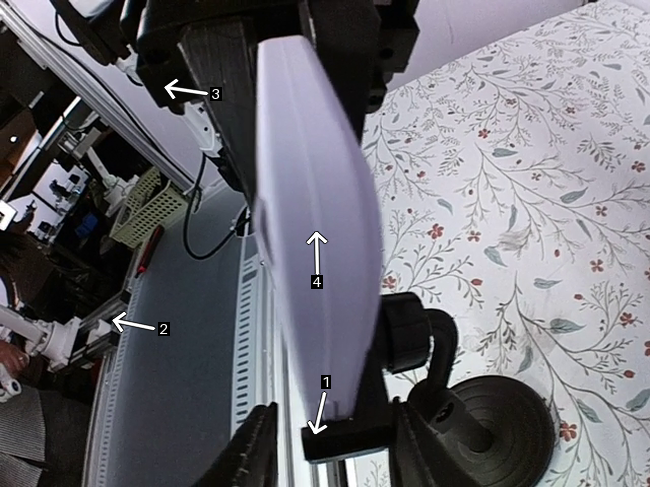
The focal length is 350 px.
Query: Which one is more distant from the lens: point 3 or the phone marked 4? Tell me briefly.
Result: point 3
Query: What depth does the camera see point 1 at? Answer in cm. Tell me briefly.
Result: Depth: 7.8cm.
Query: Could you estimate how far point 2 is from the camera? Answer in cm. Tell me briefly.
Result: About 72.1cm from the camera.
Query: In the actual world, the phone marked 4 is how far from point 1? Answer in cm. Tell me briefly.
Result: Somewhere around 6.4cm.
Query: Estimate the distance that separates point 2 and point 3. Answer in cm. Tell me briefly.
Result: Roughly 80.3cm.
